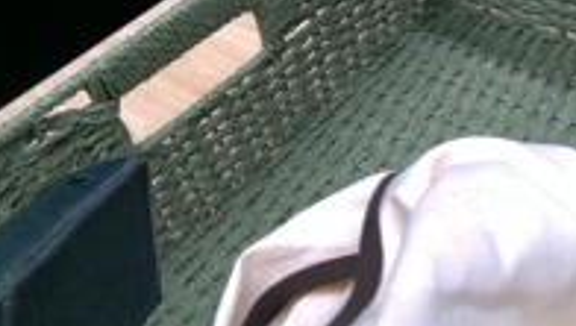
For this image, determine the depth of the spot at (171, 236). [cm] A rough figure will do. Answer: That's 32 centimeters.
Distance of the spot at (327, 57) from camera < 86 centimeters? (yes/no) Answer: Yes.
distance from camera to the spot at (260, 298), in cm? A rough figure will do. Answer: 27 centimeters or so.
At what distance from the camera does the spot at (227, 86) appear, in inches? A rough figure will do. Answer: Depth: 12 inches.
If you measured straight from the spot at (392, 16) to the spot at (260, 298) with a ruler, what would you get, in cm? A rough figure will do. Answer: Roughly 19 centimeters in a straight line.
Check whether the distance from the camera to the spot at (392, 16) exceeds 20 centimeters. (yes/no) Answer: Yes.
